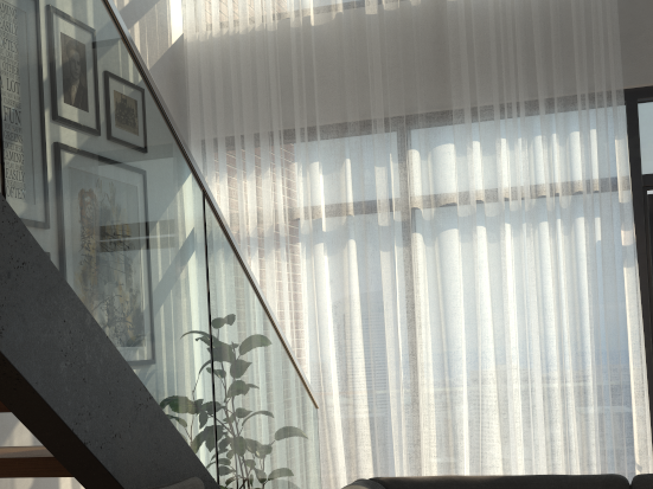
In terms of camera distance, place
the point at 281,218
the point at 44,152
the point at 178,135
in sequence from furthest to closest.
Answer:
the point at 281,218 → the point at 178,135 → the point at 44,152

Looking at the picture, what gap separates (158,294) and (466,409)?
2.90 metres

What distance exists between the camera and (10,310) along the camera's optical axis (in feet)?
6.57

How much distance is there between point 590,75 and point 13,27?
3.81 metres

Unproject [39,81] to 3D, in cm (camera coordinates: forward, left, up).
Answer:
(227, 62, 35)

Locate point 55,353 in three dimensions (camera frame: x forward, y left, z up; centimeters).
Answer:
(215, 56, -22)

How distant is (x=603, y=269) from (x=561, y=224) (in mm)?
308

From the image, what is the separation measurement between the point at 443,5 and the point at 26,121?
383cm

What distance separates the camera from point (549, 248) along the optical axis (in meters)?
5.40

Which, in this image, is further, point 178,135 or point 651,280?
point 651,280

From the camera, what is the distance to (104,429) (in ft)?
7.60

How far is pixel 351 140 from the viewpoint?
18.3ft

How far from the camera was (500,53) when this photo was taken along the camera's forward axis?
18.2ft

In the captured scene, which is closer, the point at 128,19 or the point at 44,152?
the point at 44,152

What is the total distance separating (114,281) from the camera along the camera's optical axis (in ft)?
8.27

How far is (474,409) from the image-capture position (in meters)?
5.31

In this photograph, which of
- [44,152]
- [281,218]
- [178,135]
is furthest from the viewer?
[281,218]

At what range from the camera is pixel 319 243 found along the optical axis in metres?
5.71

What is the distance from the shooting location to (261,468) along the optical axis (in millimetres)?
3394

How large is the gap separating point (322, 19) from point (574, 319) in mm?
2032

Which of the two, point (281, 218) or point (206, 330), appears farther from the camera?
point (281, 218)

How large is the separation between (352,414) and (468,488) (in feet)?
6.04

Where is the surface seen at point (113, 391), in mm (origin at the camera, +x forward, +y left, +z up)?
(2370, 488, -335)
